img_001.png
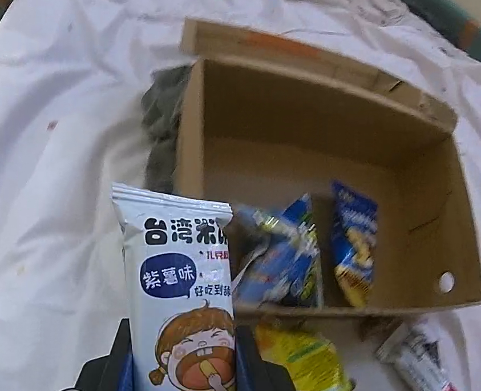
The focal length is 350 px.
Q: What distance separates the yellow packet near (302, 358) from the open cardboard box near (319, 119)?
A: 21.6 centimeters.
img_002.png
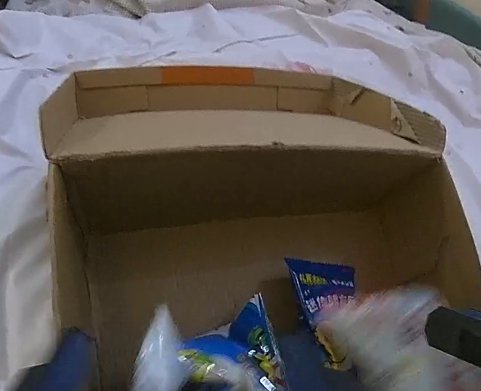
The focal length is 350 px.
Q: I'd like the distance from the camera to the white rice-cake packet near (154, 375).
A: 16.7 centimeters.
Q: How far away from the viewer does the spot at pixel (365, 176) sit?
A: 26.5 centimeters.
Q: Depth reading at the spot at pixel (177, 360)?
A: 17.3 centimeters.
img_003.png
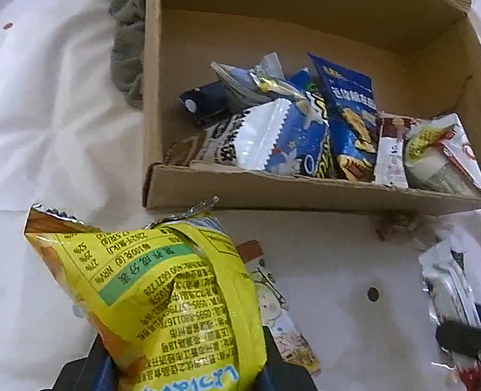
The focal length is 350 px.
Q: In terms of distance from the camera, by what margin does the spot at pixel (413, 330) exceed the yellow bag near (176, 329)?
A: 14.3 centimeters.
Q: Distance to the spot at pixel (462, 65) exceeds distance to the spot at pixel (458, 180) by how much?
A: 4.4 centimeters.
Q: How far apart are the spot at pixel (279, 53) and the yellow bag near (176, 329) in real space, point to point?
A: 26.4 centimeters.
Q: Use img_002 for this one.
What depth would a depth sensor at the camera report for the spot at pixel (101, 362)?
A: 20.9 centimeters.
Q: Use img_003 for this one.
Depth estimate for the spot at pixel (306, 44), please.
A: 30.1 centimeters.
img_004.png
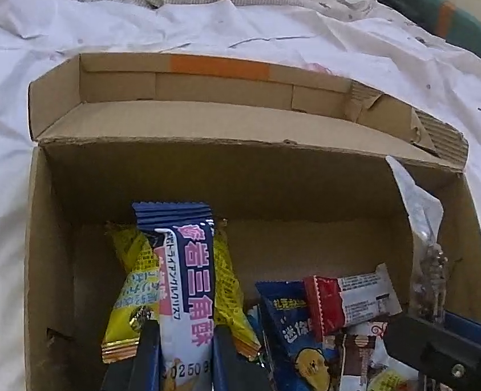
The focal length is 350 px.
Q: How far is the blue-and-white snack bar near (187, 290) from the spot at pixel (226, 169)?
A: 9.9 centimeters.
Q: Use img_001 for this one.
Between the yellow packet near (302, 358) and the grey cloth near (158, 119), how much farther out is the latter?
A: 14.9 centimeters.
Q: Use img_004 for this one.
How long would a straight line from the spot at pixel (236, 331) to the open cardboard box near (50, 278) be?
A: 9.9 centimeters.
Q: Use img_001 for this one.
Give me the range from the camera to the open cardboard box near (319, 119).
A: 33.1 centimeters.
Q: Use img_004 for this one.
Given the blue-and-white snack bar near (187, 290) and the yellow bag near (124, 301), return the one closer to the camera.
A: The blue-and-white snack bar.
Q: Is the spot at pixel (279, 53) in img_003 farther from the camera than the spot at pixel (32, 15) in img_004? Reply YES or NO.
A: NO.
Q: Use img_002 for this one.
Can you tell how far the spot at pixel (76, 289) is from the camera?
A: 18.0 centimeters.
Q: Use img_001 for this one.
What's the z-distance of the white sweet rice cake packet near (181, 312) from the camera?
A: 9.9 centimeters.
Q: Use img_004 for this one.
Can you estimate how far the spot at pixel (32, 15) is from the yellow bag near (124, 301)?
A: 50.8 centimeters.
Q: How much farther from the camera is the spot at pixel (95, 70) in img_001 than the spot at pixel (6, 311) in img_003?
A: 26.6 centimeters.
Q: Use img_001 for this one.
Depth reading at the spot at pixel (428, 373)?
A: 27.0 centimeters.
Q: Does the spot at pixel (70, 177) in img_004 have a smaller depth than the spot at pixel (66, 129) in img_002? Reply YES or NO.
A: YES.
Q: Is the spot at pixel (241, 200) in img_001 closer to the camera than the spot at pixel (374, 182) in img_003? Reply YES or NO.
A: NO.
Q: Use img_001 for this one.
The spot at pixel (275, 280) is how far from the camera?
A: 25.5 centimeters.
